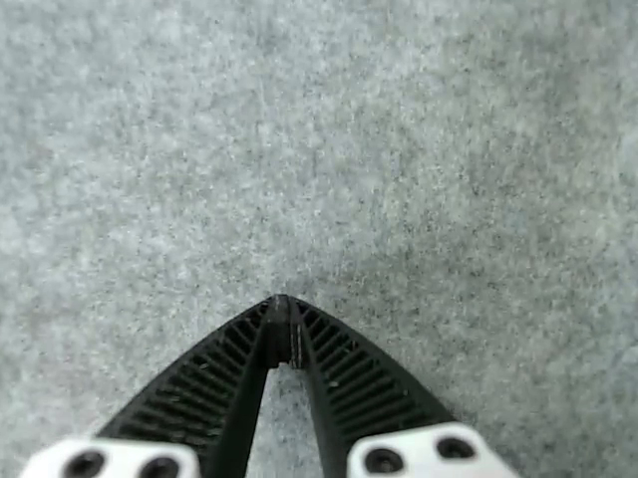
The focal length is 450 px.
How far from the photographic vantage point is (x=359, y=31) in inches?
4.99

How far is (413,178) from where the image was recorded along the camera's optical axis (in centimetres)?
12.5

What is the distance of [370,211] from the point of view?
125 mm

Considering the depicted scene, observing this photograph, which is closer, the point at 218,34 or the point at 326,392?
the point at 326,392

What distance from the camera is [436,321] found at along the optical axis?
12.3 centimetres

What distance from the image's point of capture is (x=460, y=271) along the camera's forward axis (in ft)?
0.40

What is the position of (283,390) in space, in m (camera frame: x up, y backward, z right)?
(-0.043, -0.124, -0.007)

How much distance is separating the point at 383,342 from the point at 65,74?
0.387ft

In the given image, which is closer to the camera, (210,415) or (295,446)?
(210,415)

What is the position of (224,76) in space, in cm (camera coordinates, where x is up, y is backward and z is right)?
(4.5, -12.9, -2.4)

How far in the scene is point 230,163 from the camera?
12.8 centimetres

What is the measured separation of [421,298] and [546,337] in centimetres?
3.4

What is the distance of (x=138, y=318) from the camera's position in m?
0.13

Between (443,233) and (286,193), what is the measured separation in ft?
0.14

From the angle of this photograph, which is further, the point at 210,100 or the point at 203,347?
the point at 210,100

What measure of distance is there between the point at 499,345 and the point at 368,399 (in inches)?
2.07

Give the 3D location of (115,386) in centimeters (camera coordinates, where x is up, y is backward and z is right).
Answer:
(-4.3, -12.8, -5.4)

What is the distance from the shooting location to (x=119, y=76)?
0.13 meters

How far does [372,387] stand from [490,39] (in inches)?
3.88

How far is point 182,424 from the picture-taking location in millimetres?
82
